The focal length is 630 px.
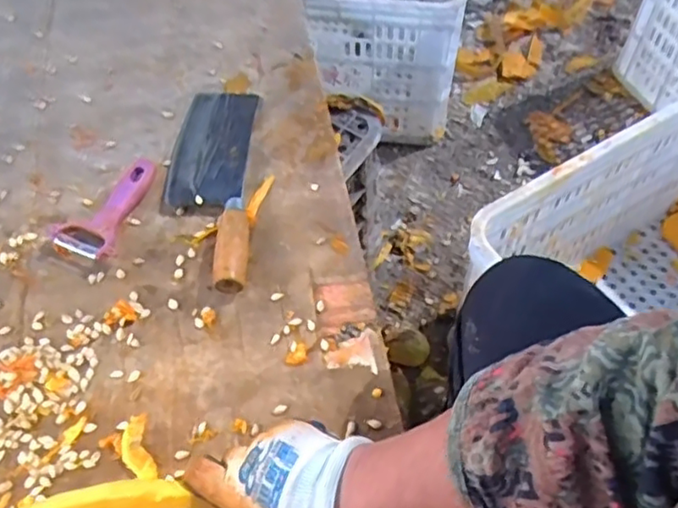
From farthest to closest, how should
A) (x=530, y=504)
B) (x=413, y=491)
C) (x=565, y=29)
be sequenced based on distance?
(x=565, y=29), (x=413, y=491), (x=530, y=504)

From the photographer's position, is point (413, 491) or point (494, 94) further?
point (494, 94)

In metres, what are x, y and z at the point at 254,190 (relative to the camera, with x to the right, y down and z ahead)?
(-0.090, -0.067, 0.674)

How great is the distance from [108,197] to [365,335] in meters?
0.308

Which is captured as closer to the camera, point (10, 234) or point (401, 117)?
point (10, 234)

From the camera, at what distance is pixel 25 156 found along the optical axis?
2.312 feet

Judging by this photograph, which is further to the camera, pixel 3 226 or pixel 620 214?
pixel 620 214

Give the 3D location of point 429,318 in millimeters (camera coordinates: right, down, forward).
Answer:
(136, 97, 944)

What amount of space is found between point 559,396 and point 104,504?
0.310 metres

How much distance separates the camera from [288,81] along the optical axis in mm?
758

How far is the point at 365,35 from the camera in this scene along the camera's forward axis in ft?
3.039

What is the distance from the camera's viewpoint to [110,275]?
0.627 m

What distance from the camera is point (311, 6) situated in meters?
0.885

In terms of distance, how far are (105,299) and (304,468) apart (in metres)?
0.290

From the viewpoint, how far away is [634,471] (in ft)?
1.015

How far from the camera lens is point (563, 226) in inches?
33.08

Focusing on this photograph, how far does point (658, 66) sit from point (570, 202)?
1.615ft

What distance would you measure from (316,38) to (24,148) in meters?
0.442

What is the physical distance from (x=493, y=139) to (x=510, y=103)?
98mm

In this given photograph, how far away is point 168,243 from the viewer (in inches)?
25.31

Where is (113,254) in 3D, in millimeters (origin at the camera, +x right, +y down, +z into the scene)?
(-221, 1, 624)

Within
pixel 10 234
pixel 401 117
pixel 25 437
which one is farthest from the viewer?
pixel 401 117

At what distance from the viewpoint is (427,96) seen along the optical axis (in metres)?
1.042
